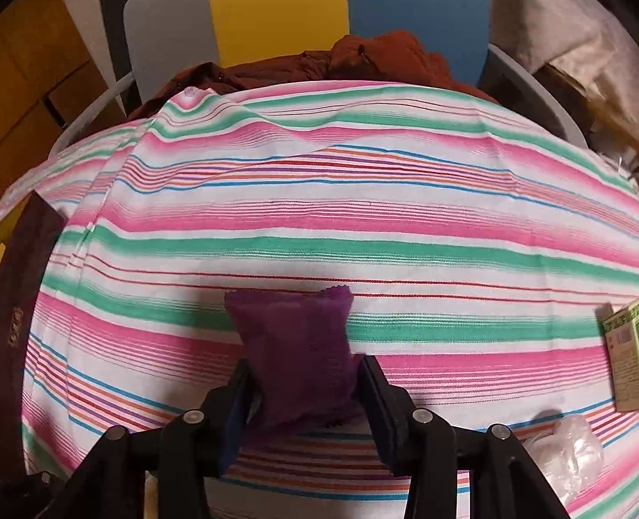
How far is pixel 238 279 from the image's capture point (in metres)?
0.145

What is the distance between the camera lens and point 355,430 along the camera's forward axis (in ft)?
0.336

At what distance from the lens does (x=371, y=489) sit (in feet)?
0.284

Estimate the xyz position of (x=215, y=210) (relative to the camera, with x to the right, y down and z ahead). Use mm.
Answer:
(-68, -34, 171)

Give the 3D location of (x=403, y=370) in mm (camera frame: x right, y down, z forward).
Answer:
(39, 50, 115)

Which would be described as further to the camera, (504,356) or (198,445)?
(504,356)

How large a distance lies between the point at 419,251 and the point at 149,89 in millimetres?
1058

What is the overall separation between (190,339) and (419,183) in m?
0.168

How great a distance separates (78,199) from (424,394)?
36.4 cm

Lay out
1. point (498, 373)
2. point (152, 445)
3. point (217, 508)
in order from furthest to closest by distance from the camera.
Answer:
point (498, 373), point (217, 508), point (152, 445)

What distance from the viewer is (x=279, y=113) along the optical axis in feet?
0.725

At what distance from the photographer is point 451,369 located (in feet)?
0.371

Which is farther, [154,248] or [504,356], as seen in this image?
[154,248]

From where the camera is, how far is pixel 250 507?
0.083 meters

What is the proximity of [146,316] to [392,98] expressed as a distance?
260 mm

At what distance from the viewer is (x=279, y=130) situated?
203mm

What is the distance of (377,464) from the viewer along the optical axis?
0.305 ft

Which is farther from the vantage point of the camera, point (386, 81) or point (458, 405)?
point (386, 81)

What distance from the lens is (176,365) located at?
4.77 inches

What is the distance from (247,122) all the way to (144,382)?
21.2 centimetres

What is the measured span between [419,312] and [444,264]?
0.033 meters

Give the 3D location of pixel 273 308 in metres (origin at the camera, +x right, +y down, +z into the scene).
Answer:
(-0.018, 0.019, 0.104)

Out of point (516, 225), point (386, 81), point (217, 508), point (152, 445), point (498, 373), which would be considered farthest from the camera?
point (386, 81)
